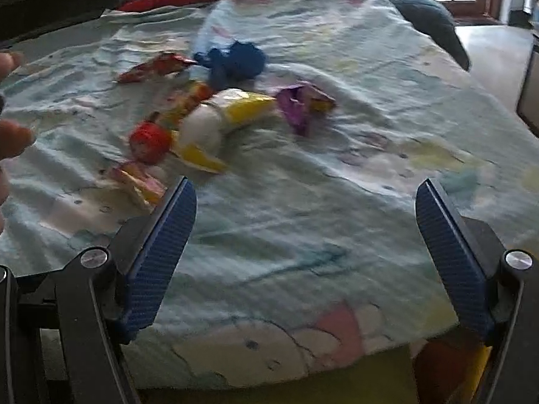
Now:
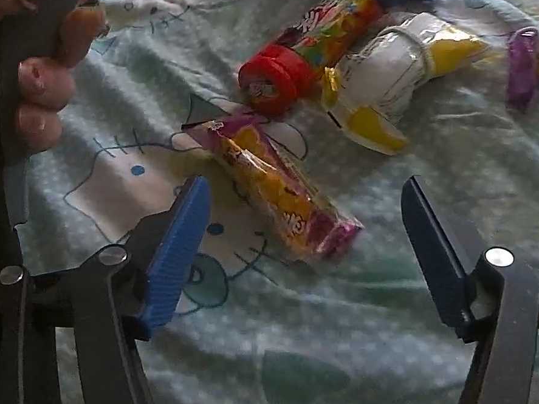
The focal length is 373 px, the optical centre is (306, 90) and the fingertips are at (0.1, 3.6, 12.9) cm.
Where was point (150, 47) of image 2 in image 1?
[75, 136]
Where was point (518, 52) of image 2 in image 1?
[285, 100]
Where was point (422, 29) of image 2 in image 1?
[222, 99]
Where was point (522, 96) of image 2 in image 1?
[298, 126]
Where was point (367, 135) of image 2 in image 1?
[198, 162]
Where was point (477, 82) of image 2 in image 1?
[273, 124]
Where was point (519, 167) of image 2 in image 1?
[291, 165]
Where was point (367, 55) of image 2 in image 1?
[188, 118]
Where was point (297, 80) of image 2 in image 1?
[158, 139]
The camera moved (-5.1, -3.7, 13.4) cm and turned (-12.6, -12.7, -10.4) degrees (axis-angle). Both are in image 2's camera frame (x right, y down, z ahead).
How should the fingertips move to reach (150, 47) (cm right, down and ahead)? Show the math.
In image 1: (75, 136)
Lens distortion: too large to triangulate
Depth ≈ 22.9 cm
Right of the camera ≈ -10.2 cm
Down from the camera ≈ -2.8 cm
Offset = (right, down, depth) - fingertips = (-10.2, -2.8, 22.9) - (0.1, 3.6, 12.9) = (-10.3, -6.4, 10.0) cm
Between the fingers? no
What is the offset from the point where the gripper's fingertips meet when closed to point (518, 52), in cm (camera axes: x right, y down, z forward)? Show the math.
In image 1: (285, 100)
Lens distortion: too large to triangulate
Depth ≈ 16.1 cm
Right of the camera ≈ 10.4 cm
Down from the camera ≈ -1.8 cm
Offset = (right, down, depth) - fingertips = (10.4, -1.8, 16.1) - (0.1, 3.6, 12.9) = (10.3, -5.4, 3.2) cm
Between the fingers? no
